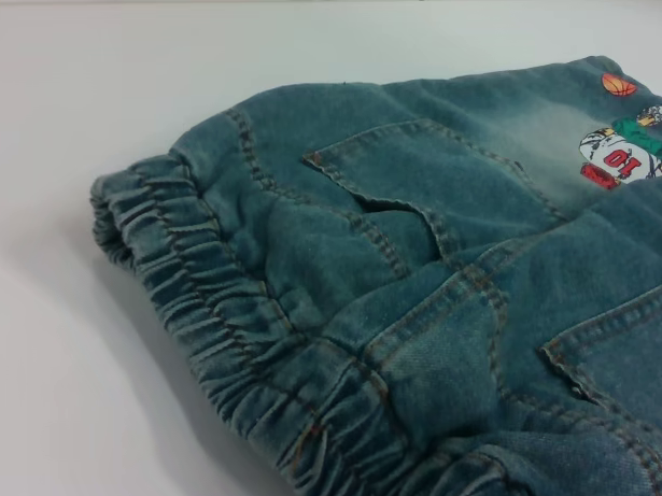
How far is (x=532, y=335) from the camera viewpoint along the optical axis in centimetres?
29.4

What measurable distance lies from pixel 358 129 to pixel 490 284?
0.467 ft

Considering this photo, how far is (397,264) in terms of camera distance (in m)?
0.30

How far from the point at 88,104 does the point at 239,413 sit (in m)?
0.20

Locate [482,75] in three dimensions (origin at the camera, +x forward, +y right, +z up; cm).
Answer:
(49.2, 11.2, 12.8)

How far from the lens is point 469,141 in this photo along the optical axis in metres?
0.42

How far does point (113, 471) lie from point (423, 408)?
0.11 m

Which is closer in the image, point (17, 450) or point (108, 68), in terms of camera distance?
point (17, 450)

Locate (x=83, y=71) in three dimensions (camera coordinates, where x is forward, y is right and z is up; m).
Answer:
(0.366, -0.137, 0.098)

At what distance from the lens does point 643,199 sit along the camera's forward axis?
38.4 centimetres

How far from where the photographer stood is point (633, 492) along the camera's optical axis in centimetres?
23.2

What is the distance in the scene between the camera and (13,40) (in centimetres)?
36.8

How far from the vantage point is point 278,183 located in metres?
0.33

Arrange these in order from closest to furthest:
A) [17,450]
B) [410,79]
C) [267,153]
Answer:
1. [17,450]
2. [267,153]
3. [410,79]

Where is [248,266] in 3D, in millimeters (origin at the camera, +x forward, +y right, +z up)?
(282, -36, -8)

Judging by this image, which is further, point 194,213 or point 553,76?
point 553,76

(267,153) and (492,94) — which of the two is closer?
(267,153)

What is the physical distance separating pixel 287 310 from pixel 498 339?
91 mm

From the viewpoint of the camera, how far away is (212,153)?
316 millimetres

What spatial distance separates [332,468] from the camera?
217 mm

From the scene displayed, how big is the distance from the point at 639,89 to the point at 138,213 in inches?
17.64

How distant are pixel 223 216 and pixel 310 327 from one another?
0.232 feet

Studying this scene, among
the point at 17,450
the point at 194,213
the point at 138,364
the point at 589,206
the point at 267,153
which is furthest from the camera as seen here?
the point at 589,206
